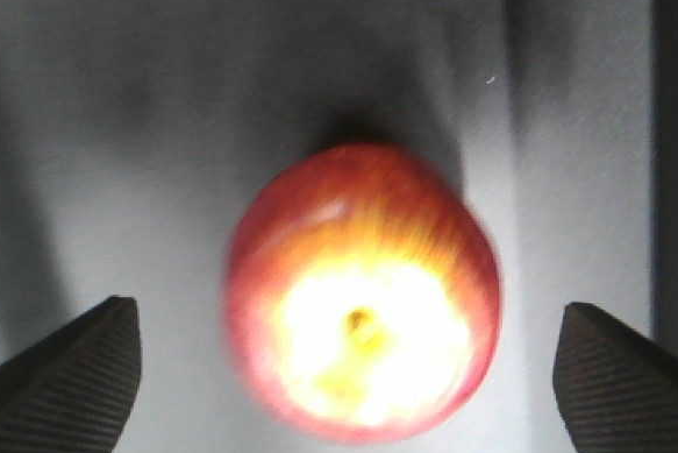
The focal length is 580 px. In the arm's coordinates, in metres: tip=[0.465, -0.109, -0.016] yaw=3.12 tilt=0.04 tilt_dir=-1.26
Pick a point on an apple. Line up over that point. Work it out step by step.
Apple: pixel (361, 295)
Spot straight below the gripper: (356, 300)
Error right in the picture ≈ 0.002 m
Error up in the picture ≈ 0.001 m
Picture right, in the arm's axes = (cos(yaw), sin(yaw)) = (cos(3.12), sin(3.12)) = (-1.000, 0.022)
Picture up, in the arm's axes = (-sin(yaw), cos(yaw)) = (-0.022, -1.000)
Move = error right × picture right + error up × picture up = 0.002 × (-1.000, 0.022) + 0.001 × (-0.022, -1.000) = (-0.002, -0.001) m
New position = tip + move = (0.465, -0.109) + (-0.002, -0.001) = (0.463, -0.110) m
Distance to move = √((-0.002)² + (-0.001)²) = 0.002 m
Already lined up (within 0.02 m)? 0.002 < 0.02, so yes
